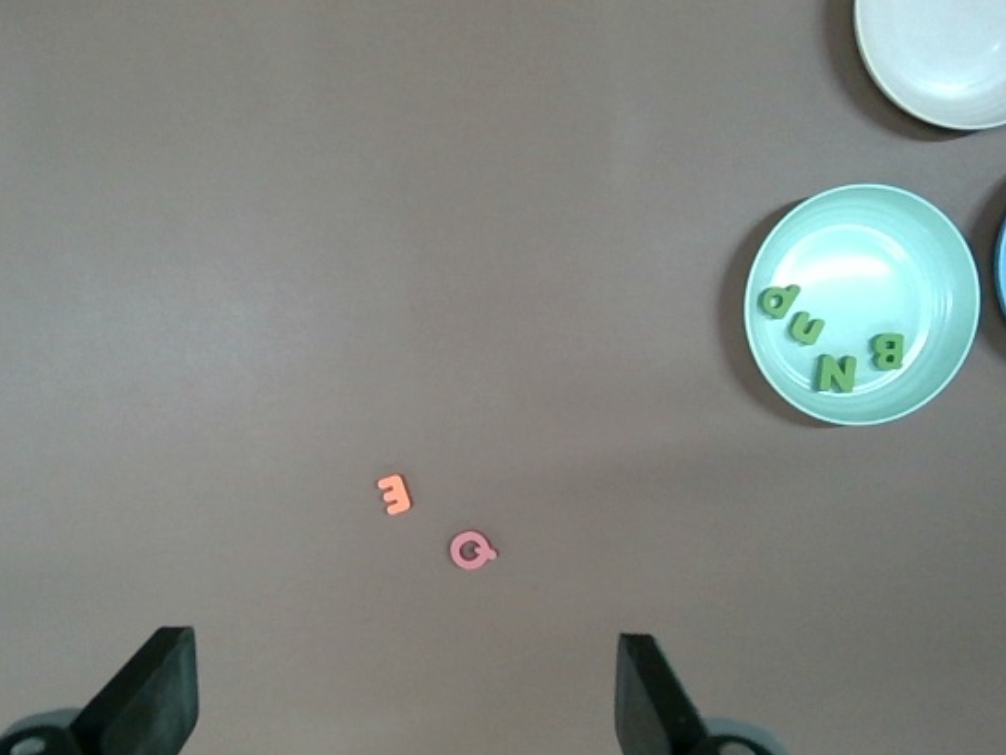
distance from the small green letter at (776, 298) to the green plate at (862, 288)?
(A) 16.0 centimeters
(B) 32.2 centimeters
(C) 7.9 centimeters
C
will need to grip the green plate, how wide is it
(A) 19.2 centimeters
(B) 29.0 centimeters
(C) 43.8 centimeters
A
